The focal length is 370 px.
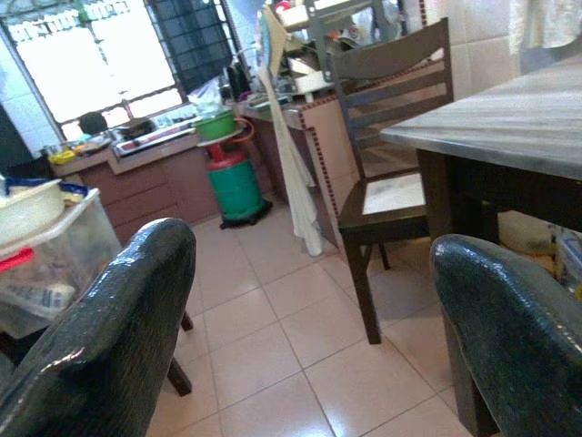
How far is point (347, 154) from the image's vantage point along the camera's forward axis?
1.264m

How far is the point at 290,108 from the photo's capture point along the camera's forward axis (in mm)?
1284

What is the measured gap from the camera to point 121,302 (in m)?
0.064

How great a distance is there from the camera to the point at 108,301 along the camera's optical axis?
63 millimetres

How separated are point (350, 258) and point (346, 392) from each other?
0.347 metres

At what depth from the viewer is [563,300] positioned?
0.062 meters

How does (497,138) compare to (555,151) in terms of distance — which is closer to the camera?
(555,151)

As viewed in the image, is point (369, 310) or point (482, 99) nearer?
point (482, 99)

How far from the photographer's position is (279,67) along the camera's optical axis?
1.235 meters

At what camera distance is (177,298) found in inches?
3.49

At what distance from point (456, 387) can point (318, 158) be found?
78.5 centimetres

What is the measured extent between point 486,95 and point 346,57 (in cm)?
64.7

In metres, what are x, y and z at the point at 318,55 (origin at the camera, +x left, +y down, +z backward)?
(-0.076, -0.509, -1.168)

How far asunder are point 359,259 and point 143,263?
91.1 cm

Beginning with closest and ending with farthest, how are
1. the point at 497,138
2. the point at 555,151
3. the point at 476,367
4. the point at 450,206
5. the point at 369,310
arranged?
the point at 476,367 → the point at 555,151 → the point at 497,138 → the point at 450,206 → the point at 369,310

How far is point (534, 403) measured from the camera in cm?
6.3

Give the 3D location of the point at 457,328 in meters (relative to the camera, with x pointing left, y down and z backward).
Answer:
(-0.039, 0.027, -0.088)

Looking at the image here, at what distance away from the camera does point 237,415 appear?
0.976 meters

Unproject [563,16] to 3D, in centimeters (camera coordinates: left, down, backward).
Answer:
(-60.8, -45.0, -83.9)

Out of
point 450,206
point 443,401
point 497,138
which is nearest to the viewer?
point 497,138

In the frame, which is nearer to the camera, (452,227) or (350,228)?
(452,227)

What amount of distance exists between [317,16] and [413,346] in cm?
102.0

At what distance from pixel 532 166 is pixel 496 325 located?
1.085 ft
